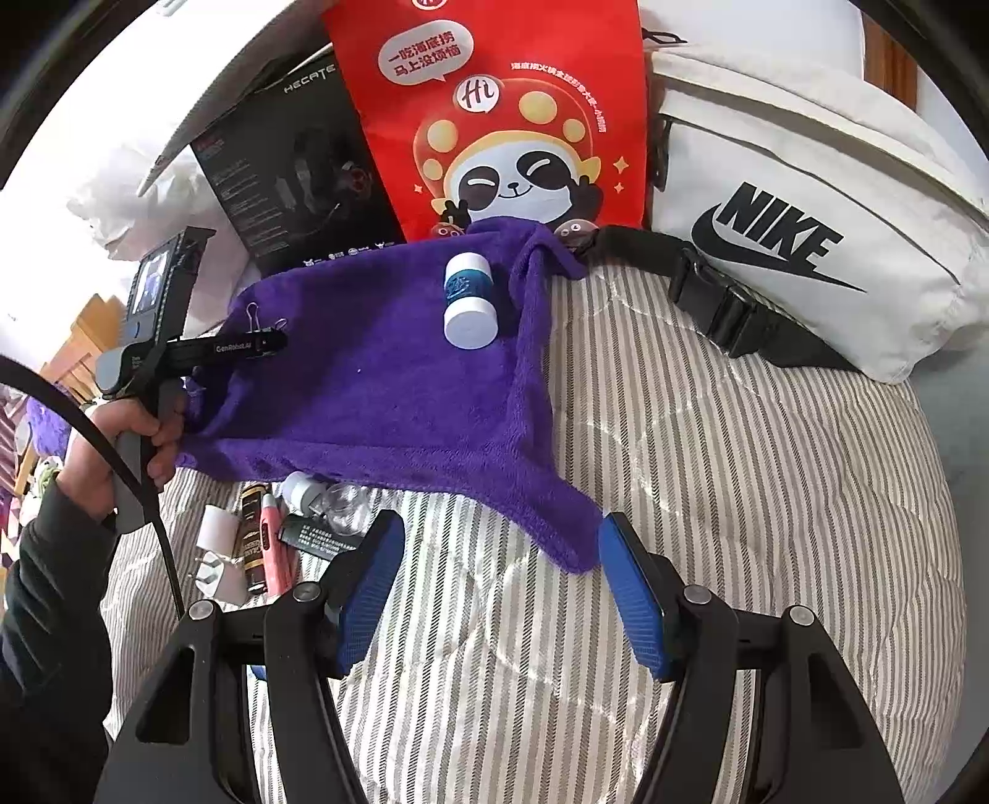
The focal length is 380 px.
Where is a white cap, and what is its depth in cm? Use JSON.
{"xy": [468, 319], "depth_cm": 23.9}
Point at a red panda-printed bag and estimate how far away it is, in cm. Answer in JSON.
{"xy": [506, 107], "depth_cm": 21.4}
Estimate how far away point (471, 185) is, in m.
0.272
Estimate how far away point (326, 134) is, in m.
0.242
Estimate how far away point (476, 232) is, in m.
0.295
